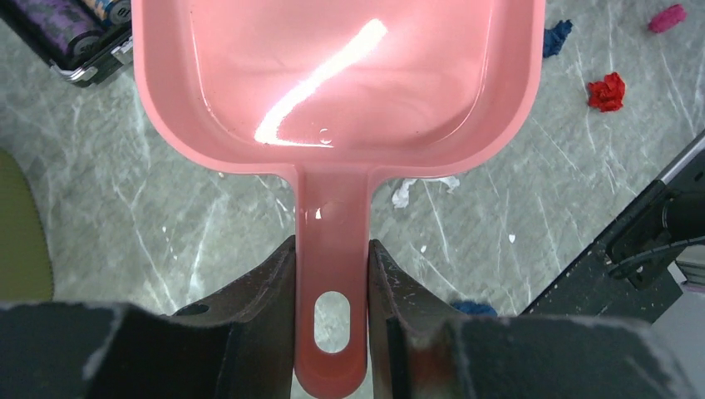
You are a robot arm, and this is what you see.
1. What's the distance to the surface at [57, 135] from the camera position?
33.1 centimeters from the camera.
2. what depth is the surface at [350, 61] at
Roughly 14.6 centimeters.
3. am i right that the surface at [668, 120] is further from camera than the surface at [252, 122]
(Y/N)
Y
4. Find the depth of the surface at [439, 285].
39.2 centimeters, roughly.
